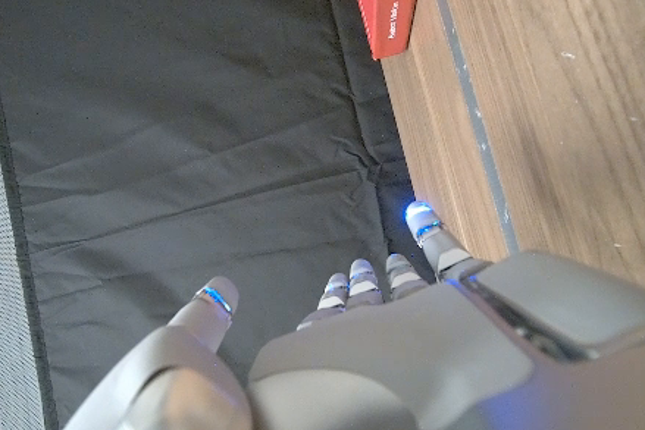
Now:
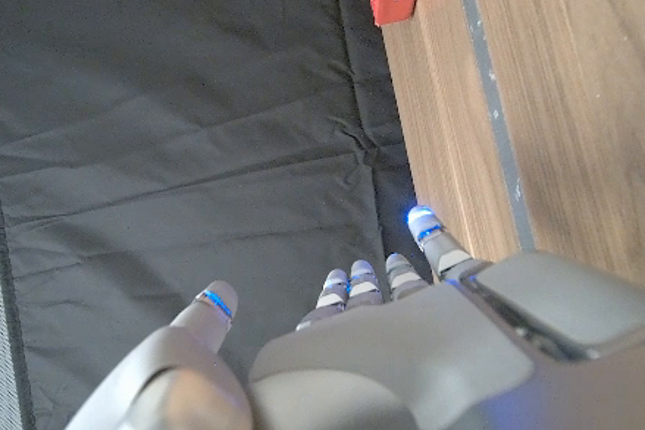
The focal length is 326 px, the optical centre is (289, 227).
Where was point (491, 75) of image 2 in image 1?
[477, 112]
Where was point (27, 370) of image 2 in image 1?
[52, 390]
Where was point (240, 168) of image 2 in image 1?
[250, 189]
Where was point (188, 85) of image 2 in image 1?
[199, 113]
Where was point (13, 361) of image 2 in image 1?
[39, 381]
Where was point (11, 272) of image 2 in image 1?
[35, 296]
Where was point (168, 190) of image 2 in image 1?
[182, 212]
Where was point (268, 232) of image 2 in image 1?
[278, 249]
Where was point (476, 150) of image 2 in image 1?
[469, 175]
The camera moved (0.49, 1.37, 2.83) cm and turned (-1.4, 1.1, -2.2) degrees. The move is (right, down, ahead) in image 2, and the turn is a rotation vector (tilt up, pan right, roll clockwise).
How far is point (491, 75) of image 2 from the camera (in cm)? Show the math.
In image 1: (477, 112)
Lens distortion: small, but non-square pixels can throw off triangulation
Estimated depth: about 21.8 cm
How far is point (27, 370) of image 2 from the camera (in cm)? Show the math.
In image 1: (52, 390)
Lens distortion: small, but non-square pixels can throw off triangulation
Estimated depth: about 68.7 cm
